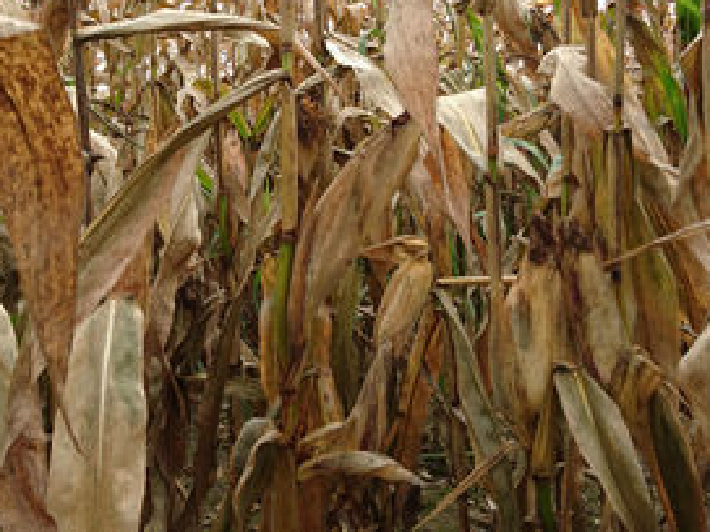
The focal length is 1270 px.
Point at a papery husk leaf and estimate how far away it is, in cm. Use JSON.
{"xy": [30, 173], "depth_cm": 111.6}
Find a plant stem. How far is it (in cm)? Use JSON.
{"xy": [74, 29], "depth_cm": 176.3}
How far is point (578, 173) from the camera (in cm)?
186.4
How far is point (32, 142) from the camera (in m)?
1.11
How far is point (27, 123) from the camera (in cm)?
110.4
